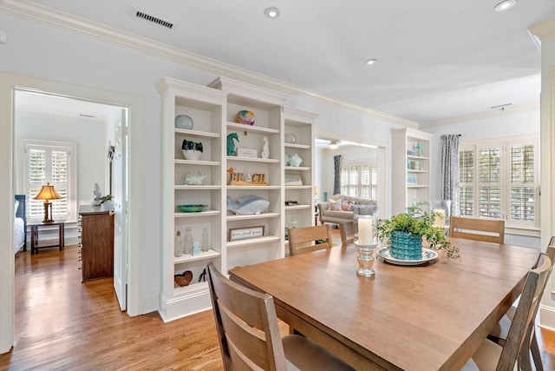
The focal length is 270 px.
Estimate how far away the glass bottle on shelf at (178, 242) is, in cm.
272.5
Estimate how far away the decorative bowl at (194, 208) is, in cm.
270.9
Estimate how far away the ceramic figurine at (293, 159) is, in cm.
360.5
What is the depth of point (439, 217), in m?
1.893
